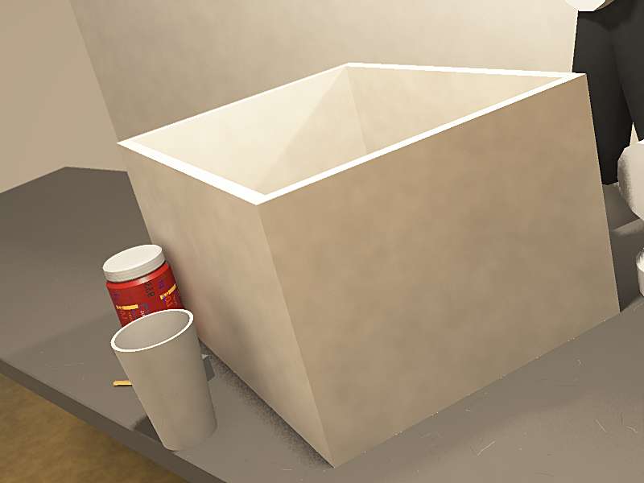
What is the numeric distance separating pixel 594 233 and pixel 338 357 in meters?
0.257

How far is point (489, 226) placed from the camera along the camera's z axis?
26.18 inches

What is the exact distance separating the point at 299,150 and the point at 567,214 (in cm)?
39.3

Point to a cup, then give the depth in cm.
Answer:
[168, 376], 69.2 cm

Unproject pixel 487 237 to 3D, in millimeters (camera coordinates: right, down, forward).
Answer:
(131, -3, 667)

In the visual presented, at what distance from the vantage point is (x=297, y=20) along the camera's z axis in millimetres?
1466

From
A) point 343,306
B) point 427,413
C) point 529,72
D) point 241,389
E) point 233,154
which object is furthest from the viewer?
point 233,154

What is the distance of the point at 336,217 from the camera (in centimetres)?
60.1

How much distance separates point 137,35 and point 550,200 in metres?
1.388

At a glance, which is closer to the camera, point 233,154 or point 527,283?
point 527,283

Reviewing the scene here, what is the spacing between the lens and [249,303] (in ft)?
2.236

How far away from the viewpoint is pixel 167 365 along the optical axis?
68.8 cm

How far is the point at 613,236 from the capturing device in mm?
903

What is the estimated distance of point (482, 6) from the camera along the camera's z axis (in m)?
1.177

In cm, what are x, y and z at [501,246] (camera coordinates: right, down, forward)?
(14.5, 0.4, 67.5)

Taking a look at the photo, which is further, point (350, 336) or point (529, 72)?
point (529, 72)

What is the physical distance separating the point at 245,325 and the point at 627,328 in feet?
1.080

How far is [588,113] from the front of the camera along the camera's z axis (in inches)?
27.06
